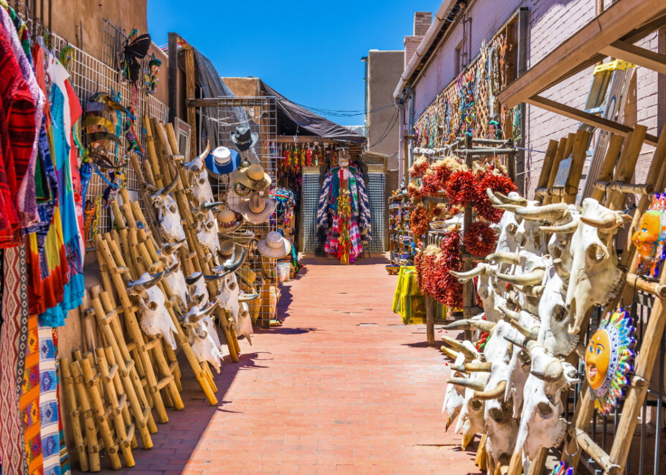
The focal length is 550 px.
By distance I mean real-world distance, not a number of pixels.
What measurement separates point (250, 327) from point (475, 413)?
11.1 feet

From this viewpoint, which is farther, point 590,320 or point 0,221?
point 590,320

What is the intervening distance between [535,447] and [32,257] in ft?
8.31

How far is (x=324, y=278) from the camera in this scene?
1281 centimetres

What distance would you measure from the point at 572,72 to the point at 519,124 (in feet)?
9.62

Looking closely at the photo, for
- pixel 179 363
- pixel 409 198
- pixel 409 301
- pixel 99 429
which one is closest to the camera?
pixel 99 429

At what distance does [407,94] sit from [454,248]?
11.2m

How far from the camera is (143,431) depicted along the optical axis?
12.3 feet

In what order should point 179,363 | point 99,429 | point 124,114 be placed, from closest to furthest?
1. point 99,429
2. point 124,114
3. point 179,363

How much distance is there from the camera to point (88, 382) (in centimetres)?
334

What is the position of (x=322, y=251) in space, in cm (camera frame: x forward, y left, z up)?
(1714, 34, -42)

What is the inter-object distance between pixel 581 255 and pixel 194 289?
345cm

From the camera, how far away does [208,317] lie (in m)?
5.08

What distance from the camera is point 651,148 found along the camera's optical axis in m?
3.65

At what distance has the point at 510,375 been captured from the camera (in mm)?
2850

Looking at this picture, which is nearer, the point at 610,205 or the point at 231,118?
the point at 610,205

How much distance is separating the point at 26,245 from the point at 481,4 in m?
7.44

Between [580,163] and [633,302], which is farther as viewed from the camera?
[580,163]

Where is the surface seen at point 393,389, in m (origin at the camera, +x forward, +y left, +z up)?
(5.04, -0.56, -1.40)

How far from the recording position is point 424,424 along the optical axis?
4.20 m

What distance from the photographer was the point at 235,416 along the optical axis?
438cm

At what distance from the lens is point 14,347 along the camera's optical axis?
246cm

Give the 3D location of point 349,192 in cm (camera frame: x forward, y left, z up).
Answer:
(1573, -48, 130)
